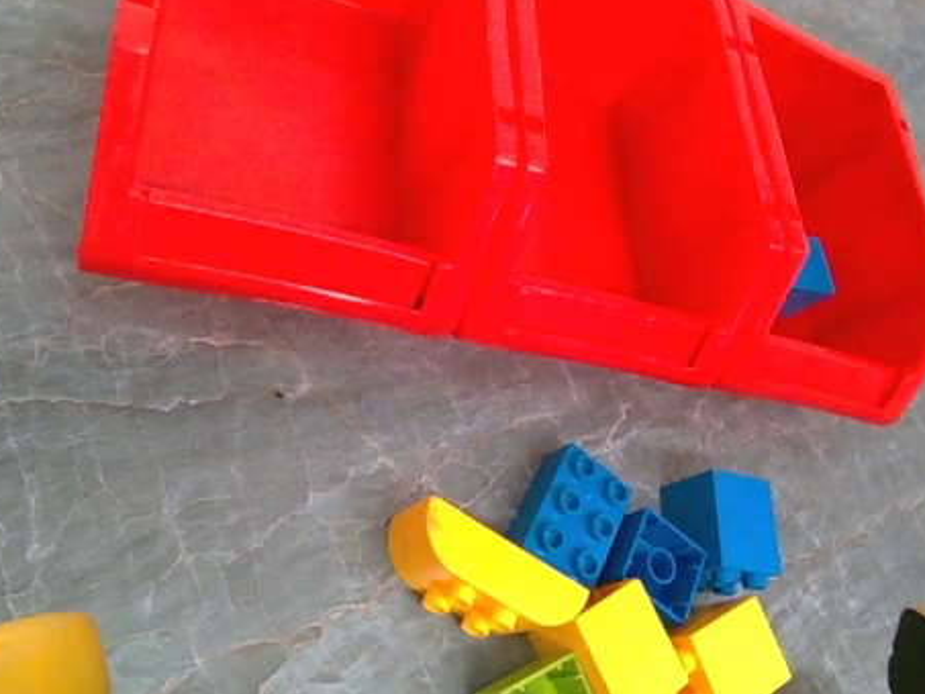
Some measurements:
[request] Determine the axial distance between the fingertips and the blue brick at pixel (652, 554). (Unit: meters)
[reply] Still 0.167m.
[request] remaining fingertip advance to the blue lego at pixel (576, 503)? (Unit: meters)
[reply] 0.168m from the fingertips.
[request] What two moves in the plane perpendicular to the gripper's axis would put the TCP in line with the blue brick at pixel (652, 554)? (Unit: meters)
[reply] It's 0.059m right and 0.125m down in the gripper's frame.
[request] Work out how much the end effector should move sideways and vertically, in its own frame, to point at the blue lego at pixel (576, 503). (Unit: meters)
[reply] Aligning the claw with the blue lego at pixel (576, 503) in gripper coordinates takes 0.030m right and 0.102m down.
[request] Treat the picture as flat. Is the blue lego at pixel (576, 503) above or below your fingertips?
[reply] In the picture, the blue lego at pixel (576, 503) is above the fingertips.
